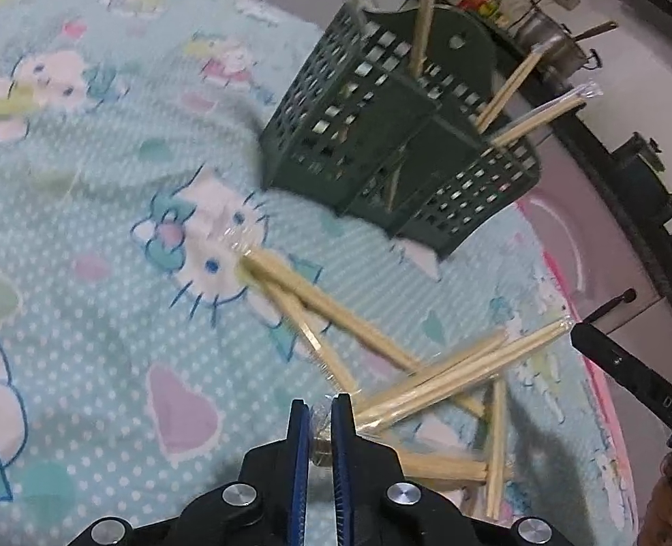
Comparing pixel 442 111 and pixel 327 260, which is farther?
pixel 442 111

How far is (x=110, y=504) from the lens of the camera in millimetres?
109

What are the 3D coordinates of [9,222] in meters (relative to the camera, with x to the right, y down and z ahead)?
(-0.140, -0.026, 0.142)

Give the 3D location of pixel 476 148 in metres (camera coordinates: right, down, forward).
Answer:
(0.094, -0.085, 0.263)

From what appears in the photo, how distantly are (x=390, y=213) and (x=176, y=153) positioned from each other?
6.20 inches

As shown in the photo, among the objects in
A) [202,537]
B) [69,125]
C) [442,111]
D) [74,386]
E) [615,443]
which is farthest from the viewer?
[615,443]

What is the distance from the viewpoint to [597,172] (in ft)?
2.027

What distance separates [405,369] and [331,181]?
0.129 meters

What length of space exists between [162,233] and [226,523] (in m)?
0.158

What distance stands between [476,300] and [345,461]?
0.286 meters

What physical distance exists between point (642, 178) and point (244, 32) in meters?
0.756

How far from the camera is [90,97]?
0.708ft

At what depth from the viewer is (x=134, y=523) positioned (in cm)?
11.0

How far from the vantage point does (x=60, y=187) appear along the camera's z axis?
168mm

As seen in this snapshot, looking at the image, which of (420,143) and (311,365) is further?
(420,143)

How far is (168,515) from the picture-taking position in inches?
4.66

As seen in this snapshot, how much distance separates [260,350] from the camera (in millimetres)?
187

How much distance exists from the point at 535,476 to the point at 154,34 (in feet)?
1.566

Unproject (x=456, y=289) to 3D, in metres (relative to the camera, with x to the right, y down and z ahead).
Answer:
(0.099, 0.012, 0.334)

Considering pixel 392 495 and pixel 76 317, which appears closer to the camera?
pixel 392 495

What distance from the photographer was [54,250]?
0.149 metres

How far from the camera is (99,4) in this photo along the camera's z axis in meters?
0.293

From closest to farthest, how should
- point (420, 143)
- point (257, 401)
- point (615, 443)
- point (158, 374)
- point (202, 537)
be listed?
point (202, 537) → point (158, 374) → point (257, 401) → point (420, 143) → point (615, 443)
